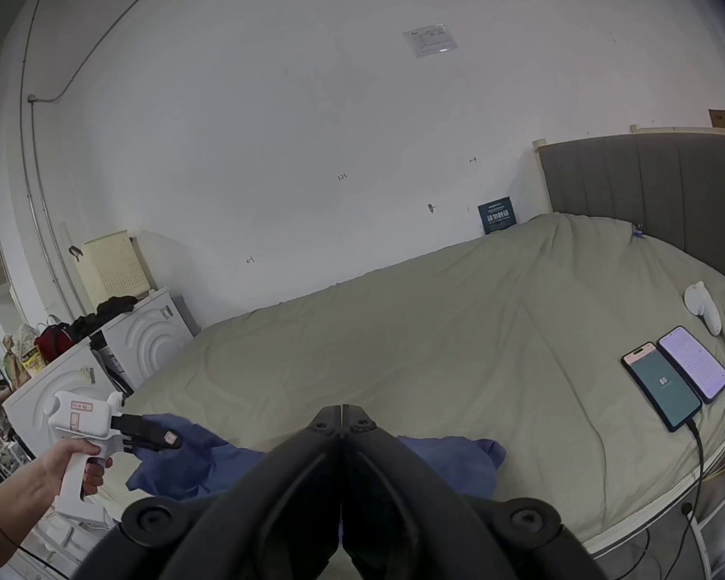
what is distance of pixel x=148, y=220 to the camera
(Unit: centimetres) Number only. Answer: 138.3
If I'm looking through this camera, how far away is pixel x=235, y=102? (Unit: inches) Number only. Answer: 43.6
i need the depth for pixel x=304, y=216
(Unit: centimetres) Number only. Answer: 130.8
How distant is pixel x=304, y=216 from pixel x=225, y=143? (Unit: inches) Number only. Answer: 24.0
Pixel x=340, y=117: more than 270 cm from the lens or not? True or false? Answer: false
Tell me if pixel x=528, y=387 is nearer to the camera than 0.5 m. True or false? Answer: true
